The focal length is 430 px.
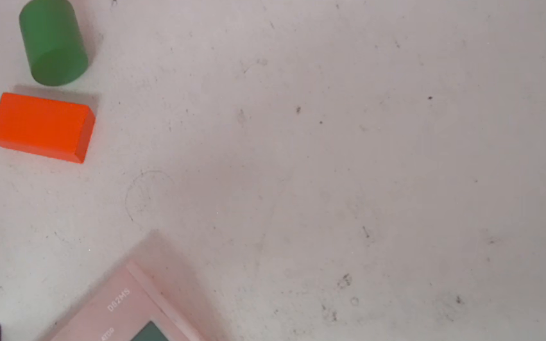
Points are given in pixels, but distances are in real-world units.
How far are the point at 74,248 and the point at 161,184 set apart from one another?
53mm

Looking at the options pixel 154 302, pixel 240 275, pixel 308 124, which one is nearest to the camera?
pixel 154 302

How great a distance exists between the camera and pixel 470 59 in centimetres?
23.6

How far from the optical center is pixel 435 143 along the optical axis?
0.223 metres

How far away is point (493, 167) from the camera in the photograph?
0.726 ft

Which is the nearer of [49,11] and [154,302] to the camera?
[154,302]

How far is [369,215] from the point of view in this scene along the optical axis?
211mm

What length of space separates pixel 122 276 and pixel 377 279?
0.108 m

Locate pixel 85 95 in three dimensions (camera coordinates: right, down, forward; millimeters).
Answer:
(-99, -39, 217)

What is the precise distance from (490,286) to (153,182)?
5.71 inches

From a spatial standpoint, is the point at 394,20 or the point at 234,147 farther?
the point at 394,20

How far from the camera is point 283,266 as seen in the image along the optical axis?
0.201 metres

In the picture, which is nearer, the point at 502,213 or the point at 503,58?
the point at 502,213

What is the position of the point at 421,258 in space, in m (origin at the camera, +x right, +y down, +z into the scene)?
(0.057, 0.035, 0.207)

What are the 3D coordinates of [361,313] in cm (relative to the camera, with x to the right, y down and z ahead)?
(3.4, 5.6, 19.8)

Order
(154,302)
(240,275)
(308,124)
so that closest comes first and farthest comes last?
(154,302) < (240,275) < (308,124)

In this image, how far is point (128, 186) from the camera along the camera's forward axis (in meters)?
0.205

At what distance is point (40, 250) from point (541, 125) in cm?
22.7

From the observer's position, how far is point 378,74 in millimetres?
231

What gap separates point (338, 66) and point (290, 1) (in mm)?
41

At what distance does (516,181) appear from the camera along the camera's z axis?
22.0cm

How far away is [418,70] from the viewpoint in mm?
232
